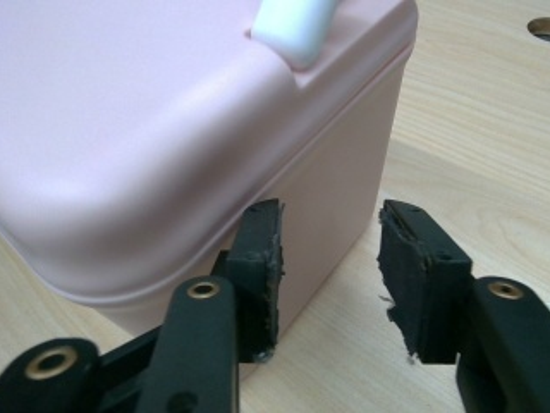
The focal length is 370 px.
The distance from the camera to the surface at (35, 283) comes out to twenty-four centimetres.
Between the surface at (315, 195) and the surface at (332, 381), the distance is eleven centimetres.
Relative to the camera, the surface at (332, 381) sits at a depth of nineteen centimetres.
